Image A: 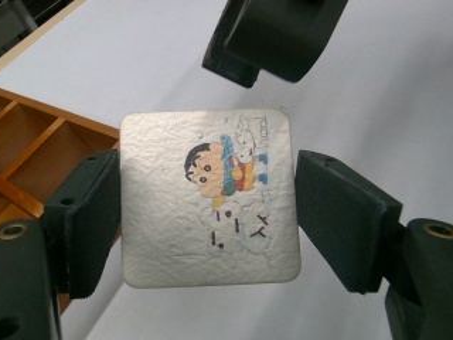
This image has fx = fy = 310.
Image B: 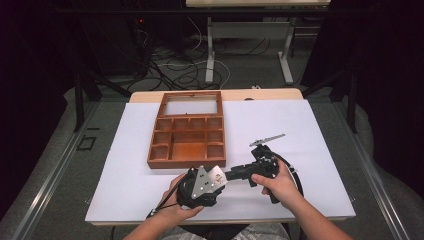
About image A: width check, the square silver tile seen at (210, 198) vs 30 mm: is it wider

Yes.

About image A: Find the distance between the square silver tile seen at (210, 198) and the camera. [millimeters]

92

